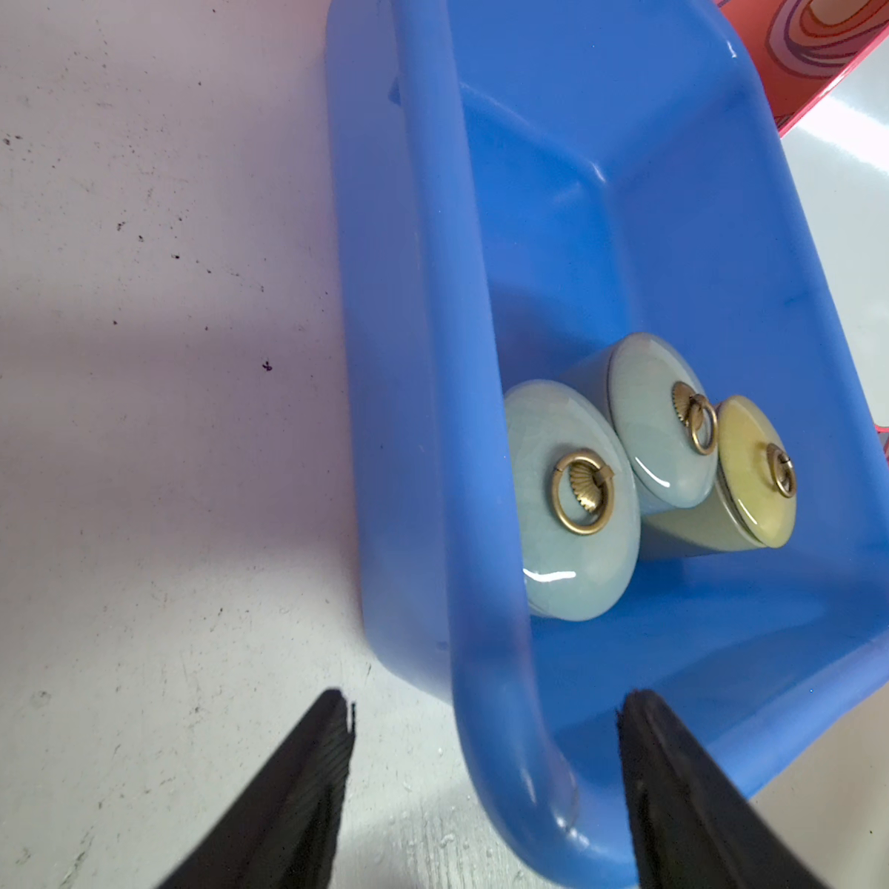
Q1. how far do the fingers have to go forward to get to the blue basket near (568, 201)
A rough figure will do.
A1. About 36cm along the axis.

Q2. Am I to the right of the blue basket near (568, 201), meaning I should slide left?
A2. No.

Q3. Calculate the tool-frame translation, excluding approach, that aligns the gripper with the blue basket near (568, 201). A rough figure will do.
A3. You'd move 7cm right and 7cm up.

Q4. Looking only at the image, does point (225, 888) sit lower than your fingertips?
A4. Yes.

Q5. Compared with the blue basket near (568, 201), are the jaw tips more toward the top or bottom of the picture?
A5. The jaw tips are nearer the bottom of the picture than the blue basket near (568, 201).

